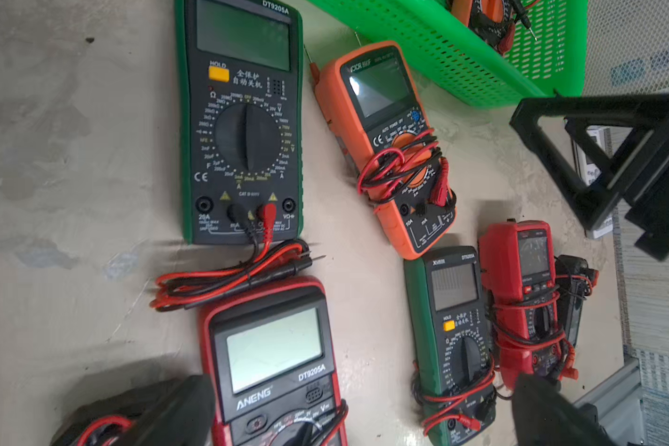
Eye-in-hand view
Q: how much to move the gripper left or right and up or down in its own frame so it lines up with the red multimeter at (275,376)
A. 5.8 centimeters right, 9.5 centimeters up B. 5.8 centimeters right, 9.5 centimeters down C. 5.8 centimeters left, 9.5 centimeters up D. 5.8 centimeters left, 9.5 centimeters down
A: D
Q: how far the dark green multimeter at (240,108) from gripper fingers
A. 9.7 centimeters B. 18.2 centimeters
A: B
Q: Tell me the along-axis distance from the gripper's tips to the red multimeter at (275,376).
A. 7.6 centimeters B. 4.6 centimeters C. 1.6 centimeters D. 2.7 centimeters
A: A
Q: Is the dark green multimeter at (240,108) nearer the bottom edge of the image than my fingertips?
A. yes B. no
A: B
